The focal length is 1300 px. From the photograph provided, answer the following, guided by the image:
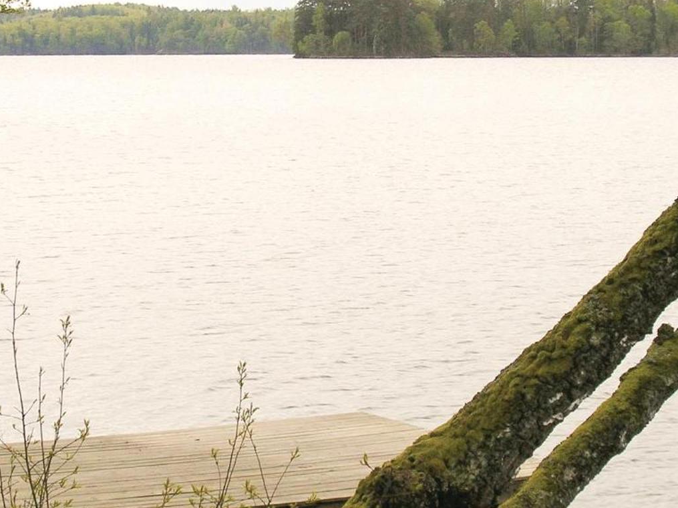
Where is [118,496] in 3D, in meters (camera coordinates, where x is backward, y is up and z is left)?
(-9.99, -1.87, 1.70)

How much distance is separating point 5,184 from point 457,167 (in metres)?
15.6

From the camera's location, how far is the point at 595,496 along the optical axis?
12.4 metres

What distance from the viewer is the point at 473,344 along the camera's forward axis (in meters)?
18.2

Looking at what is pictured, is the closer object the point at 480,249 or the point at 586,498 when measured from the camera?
the point at 586,498

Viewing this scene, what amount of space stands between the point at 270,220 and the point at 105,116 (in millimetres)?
49558

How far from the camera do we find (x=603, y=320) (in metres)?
4.47

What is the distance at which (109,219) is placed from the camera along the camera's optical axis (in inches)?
1224

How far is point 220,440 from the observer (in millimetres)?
11961

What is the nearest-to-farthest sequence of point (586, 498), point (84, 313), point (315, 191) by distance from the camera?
point (586, 498) < point (84, 313) < point (315, 191)

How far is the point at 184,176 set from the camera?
138 ft

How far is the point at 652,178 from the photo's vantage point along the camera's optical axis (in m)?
41.1

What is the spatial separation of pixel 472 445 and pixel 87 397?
11.4 m

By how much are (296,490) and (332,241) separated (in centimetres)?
1761

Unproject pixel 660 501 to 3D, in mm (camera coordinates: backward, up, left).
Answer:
(-12273, -2265, -2931)

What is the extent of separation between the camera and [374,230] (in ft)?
97.6

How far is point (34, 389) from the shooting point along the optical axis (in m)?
15.4

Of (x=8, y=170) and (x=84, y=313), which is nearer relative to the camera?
(x=84, y=313)

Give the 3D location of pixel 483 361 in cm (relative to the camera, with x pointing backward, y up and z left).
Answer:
(-1716, -139, -187)

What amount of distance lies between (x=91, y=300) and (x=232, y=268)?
3.60 m

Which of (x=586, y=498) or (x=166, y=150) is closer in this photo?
(x=586, y=498)

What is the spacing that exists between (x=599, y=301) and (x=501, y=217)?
90.4 feet

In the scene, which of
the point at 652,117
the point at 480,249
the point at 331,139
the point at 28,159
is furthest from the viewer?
the point at 652,117
